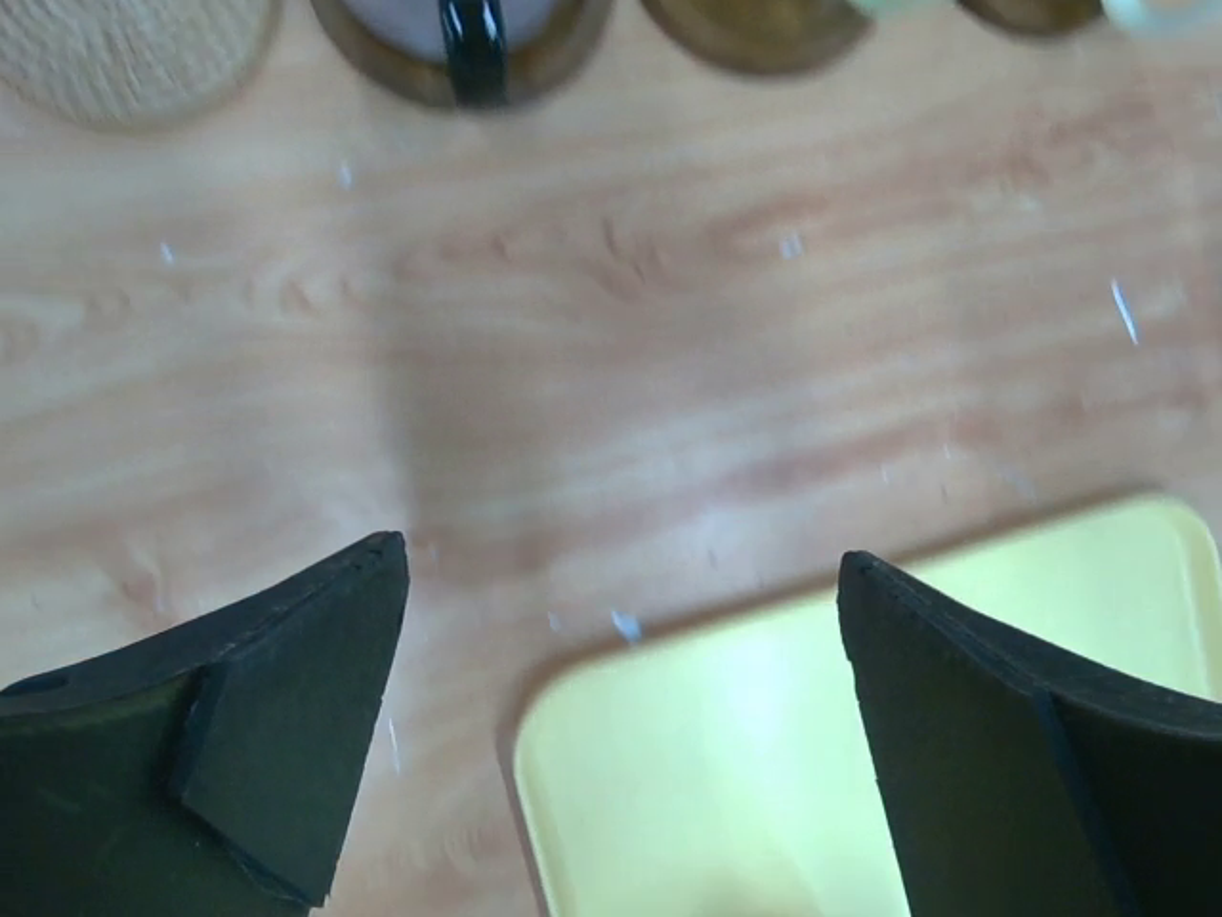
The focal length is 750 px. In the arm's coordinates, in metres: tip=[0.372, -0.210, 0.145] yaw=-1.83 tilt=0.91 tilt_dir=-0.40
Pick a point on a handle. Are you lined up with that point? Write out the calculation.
Handle: at (472, 46)
Where the gripper would land, going straight down: (561, 523)
Error right in the picture ~ -0.035 m
Error up in the picture ~ 0.149 m
Picture right, in the arm's axes = (cos(yaw), sin(yaw)) = (cos(-1.83), sin(-1.83)) = (-0.256, -0.967)
Picture up, in the arm's axes = (-sin(yaw), cos(yaw)) = (0.967, -0.256)
Move = error right * picture right + error up * picture up = -0.035 * (-0.256, -0.967) + 0.149 * (0.967, -0.256) = (0.153, -0.004) m
New position = tip + move = (0.372, -0.210) + (0.153, -0.004) = (0.525, -0.214) m
Length of the move = sqrt(0.153**2 + (-0.004)**2) = 0.153 m
Lined up (within 0.02 m)? 0.153 >= 0.02, so no
